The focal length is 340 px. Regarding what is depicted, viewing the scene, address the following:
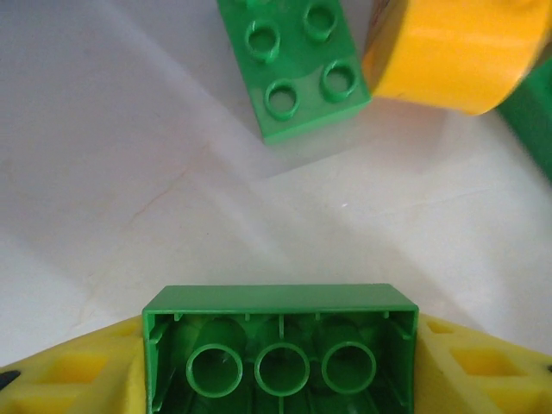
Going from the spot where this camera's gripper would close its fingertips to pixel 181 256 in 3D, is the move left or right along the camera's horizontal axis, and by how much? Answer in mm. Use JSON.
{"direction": "left", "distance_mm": 33}

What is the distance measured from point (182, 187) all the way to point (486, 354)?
93 mm

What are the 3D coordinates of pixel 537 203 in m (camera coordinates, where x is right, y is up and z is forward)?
(0.088, 0.001, 0.113)

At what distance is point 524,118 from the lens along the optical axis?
0.337 feet

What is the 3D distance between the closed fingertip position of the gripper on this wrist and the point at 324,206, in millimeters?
42

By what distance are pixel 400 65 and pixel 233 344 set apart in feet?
0.251

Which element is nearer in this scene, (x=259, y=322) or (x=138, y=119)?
(x=259, y=322)

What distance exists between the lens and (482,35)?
0.073 metres

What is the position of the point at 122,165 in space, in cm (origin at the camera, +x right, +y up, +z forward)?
(-5.0, 1.4, 11.1)

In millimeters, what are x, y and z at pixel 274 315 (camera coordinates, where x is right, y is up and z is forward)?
(0, -28, 86)

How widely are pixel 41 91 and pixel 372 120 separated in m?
0.108

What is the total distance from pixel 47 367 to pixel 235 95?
8.7cm

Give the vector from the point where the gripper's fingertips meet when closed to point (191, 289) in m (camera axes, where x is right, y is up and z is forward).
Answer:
(-0.025, 0.012, 0.001)

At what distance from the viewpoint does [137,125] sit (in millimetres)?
110

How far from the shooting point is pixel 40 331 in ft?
0.374

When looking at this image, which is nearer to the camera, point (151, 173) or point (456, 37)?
point (456, 37)

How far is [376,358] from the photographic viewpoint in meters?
0.088

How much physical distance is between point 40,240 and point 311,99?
0.326 feet

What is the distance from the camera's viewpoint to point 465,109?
9.0 centimetres

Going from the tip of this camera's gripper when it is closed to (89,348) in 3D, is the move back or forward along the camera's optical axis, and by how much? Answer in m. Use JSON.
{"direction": "back", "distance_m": 0.021}

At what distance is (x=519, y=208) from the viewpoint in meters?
0.113

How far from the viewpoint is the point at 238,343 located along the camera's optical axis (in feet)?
0.268

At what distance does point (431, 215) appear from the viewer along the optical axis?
0.371 ft

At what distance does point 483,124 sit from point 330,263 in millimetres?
68

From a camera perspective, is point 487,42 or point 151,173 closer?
point 487,42
